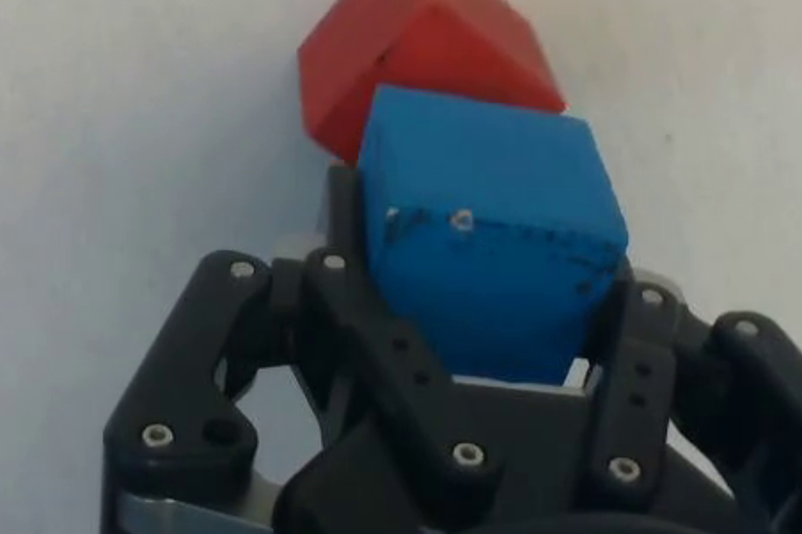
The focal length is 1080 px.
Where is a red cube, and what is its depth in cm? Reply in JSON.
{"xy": [421, 38], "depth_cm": 26.4}
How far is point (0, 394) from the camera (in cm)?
40.3
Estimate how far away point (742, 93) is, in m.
0.338
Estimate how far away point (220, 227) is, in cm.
35.9
